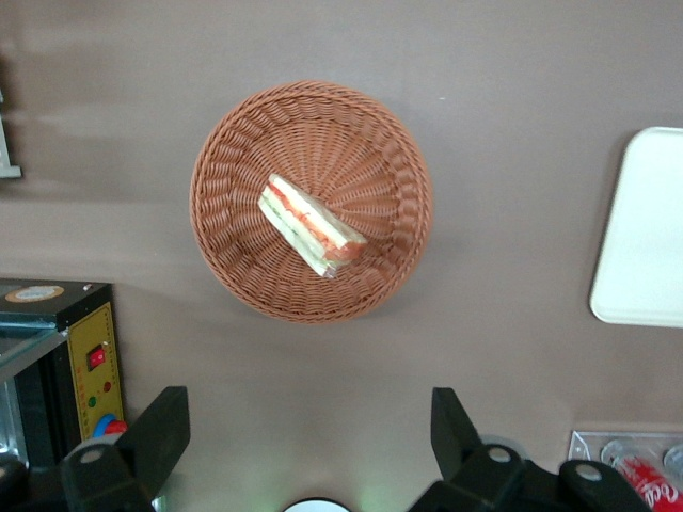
Can you tell how far the cream tray at (645,229) is from the camera? A rough figure will do. Spell it out. -> fifty-six centimetres
Can you tell how far the black machine at (64,341) is from the camera? A rough figure will do. Spell it out. -> forty-eight centimetres
Can you tell how far the sandwich at (313,224) is from the camera? A rough figure will do. Spell it out. -> forty-six centimetres
Can you tell how far the round reddish-brown basket at (372,160) is from the camera? A rough figure will do. Spell it out. -> fifty-three centimetres
Can you tell how far the surface at (315,334) is from the camera? A rough figure will do. Spell it out. -> sixty centimetres
Can you tell how far the surface at (273,475) is from the camera? A rough figure will do. Spell it out. -> sixty-seven centimetres
How far does the camera sit from the surface at (527,462)? A rough figure will do. Spell it out. -> eleven centimetres
